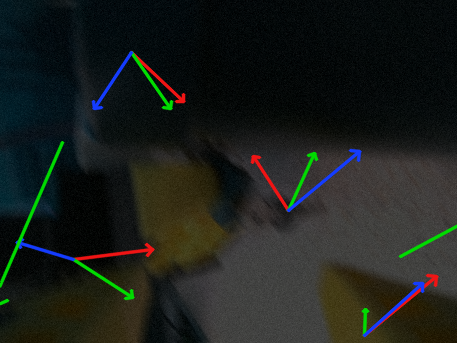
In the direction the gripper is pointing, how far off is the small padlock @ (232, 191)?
1 inch

